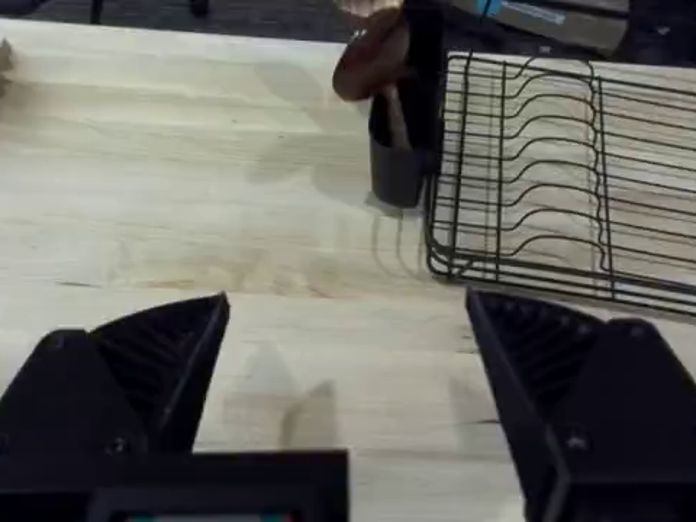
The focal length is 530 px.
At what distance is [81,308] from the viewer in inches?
18.81

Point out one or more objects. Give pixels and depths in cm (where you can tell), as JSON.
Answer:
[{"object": "dark utensil holder", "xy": [399, 138], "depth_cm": 43.8}, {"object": "black wire rack", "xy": [608, 173]}]

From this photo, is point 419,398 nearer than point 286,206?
Yes

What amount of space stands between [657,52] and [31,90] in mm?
2017

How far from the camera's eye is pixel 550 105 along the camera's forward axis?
1.979 ft

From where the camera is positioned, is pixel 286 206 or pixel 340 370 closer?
pixel 340 370

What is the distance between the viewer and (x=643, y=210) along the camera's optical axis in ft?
1.829

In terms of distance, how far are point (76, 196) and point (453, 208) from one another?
1.239 ft

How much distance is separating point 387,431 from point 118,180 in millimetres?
357

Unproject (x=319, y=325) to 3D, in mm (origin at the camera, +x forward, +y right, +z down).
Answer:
(487, -26, 59)

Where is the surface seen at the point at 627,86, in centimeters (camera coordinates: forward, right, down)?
(62.0, 32.5, -20.4)

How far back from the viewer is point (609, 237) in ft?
1.779

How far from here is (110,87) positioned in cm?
57.4

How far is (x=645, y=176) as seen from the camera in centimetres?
57.5

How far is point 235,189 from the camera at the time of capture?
0.535 m

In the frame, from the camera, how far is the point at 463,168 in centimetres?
56.1

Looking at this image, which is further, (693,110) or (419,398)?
(693,110)

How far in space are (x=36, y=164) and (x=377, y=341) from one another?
1.267 ft
